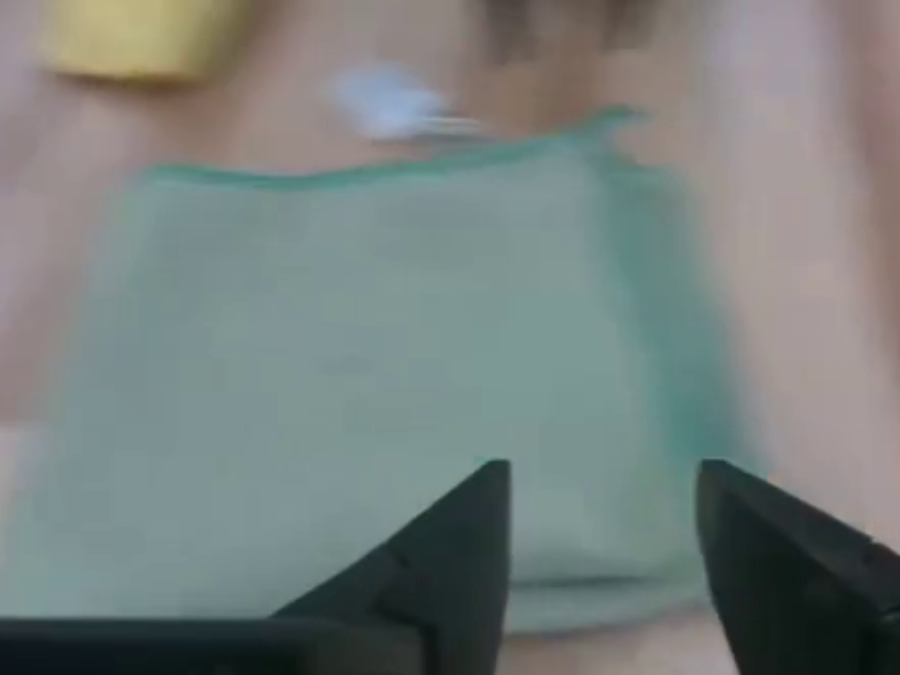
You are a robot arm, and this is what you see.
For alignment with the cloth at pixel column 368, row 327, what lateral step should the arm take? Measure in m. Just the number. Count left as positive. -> 0.072
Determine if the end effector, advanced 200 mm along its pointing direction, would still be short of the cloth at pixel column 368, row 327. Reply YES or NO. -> NO
